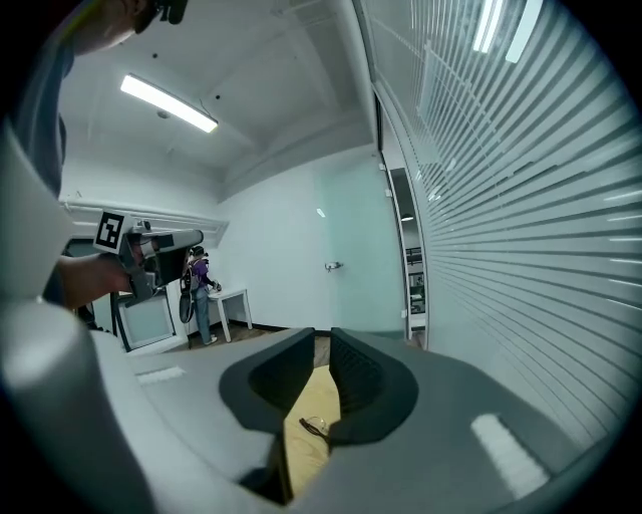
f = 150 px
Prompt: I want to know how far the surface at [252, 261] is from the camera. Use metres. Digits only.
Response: 2.323

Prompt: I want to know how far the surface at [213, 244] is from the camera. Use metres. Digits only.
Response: 2.655

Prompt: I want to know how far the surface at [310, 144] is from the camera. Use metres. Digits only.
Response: 1.969

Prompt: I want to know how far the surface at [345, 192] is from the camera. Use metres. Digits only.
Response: 1.739

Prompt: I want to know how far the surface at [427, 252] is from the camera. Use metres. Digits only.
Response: 0.682

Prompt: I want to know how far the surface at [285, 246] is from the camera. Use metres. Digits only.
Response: 2.071

